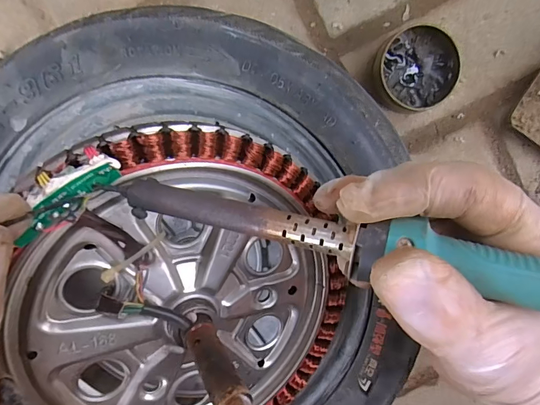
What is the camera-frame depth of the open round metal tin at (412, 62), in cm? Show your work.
Edges: (416, 25), (416, 112)
Actual size across the view ≈ 7.2 cm
Apparent size = 112 - 25 = 87 px
Focal length ≈ 400 px
Distance from the camera = focal length * actual size / apparent size = 400 * 7.2 / 87 = 33.1 cm
